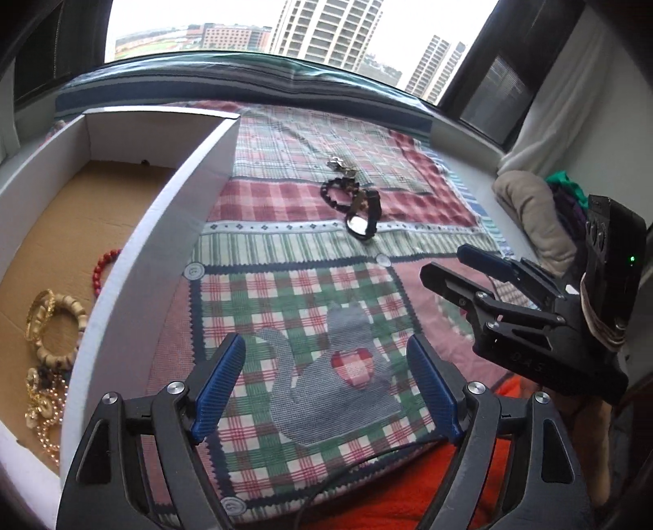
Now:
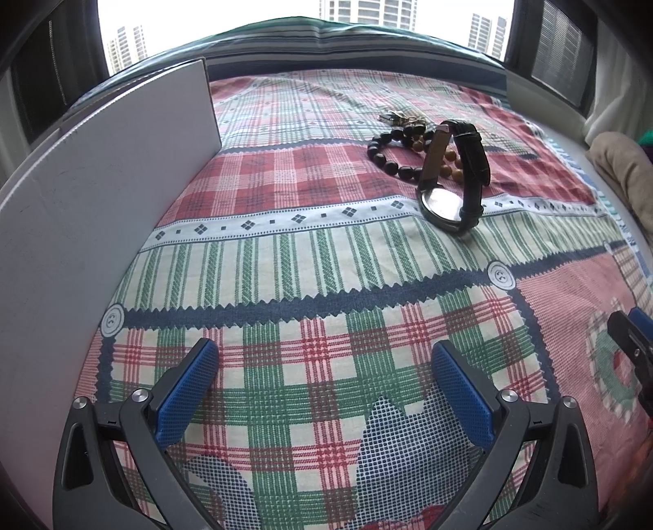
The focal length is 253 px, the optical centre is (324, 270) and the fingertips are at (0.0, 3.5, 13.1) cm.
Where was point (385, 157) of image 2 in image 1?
[330, 197]
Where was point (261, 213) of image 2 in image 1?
[270, 222]
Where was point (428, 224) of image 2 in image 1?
[349, 234]
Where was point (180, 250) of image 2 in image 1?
[231, 236]
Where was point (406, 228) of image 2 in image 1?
[339, 235]
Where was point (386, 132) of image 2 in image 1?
[331, 178]
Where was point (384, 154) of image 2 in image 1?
[329, 194]
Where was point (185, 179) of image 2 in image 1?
[217, 194]
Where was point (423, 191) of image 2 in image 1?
[348, 218]
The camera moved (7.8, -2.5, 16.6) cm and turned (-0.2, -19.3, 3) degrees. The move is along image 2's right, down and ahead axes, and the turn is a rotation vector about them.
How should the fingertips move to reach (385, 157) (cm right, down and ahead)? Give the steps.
Same point in image 1: (330, 197)
Lens distortion: too large to triangulate
Depth ≈ 18.9 cm
Right of the camera ≈ 5.0 cm
Down from the camera ≈ -9.2 cm
Offset = (right, down, depth) − fingertips = (5.0, -9.2, 18.9) − (0.0, 3.5, 13.1) = (5.0, -12.7, 5.8) cm
Would closing now pinch that exact spot? no
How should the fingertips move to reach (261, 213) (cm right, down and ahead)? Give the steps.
Same point in image 1: (270, 222)
Lens distortion: small
Corrected for the turn = (270, 222) rotated by (0.2, 19.3, -3) degrees = (354, 222)
Parallax in x = 354 − 261 = 93 px
Pixels from centre = 354 − 324 = 30 px
Depth = (focal length × move right − pixels from centre × move ahead) ÷ parallax = (253 × 7.8 − 30 × 16.6) ÷ 93 = (1973.4 − 498) ÷ 93 = 1475.4 ÷ 93 = 15.9 cm
Right of the camera ≈ -4.1 cm
Down from the camera ≈ -3.7 cm
Offset = (right, down, depth) − fingertips = (-4.1, -3.7, 15.9) − (0.0, 3.5, 13.1) = (-4.1, -7.2, 2.8) cm
Would closing now pinch that exact spot? no
